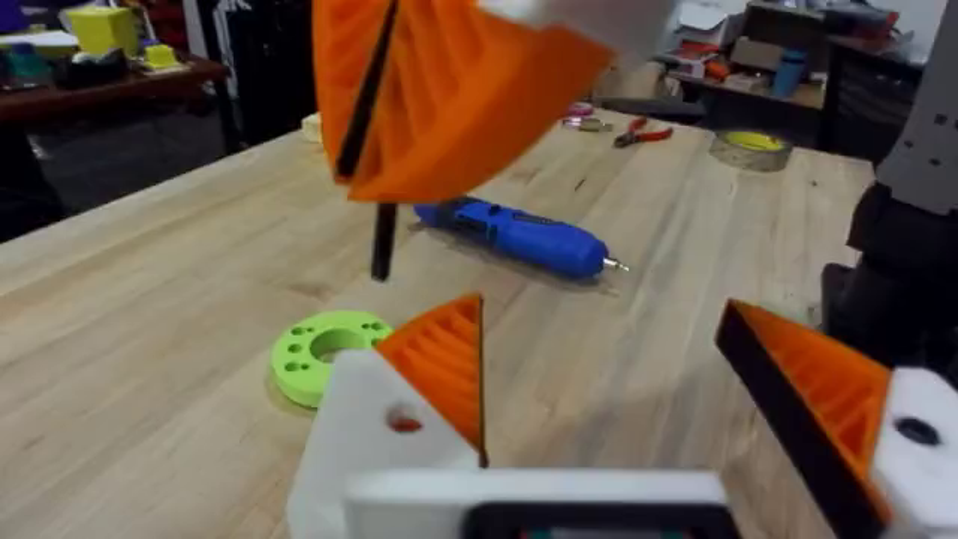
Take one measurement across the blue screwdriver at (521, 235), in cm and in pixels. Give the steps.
Actual size ~ 4.3 cm
Endpoints: (514, 256), (530, 214)
Apparent size = sqrt((530 - 514)**2 + (256 - 214)**2) = 45 px
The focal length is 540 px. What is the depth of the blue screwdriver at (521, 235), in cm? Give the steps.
Distance from the camera = focal length * actual size / apparent size = 540 * 4.3 / 45 = 51.6 cm
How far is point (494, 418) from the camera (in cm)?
36.9
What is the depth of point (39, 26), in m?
1.65
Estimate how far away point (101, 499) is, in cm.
30.5
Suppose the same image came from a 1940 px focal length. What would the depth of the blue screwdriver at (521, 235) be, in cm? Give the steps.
Distance from the camera = focal length * actual size / apparent size = 1940 * 4.3 / 45 = 185.4 cm
